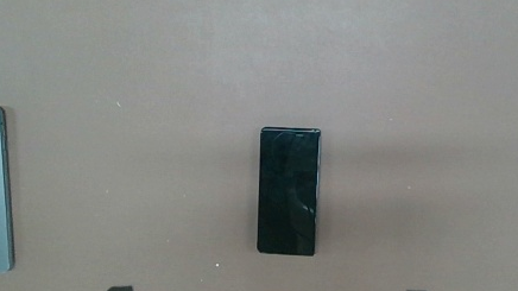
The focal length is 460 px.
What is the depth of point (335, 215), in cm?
57.2
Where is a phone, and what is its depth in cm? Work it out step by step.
Location: (290, 150)
Edge pixels: (286, 253), (290, 128)
Apparent span = √((290 − 286)² + (253 − 128)²) = 125 px
Real span ≈ 15.5 cm
Depth = focal length × real span ÷ apparent span = 460 × 15.5 ÷ 125 = 57.0 cm
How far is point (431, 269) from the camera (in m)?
0.577
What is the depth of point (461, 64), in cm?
54.4
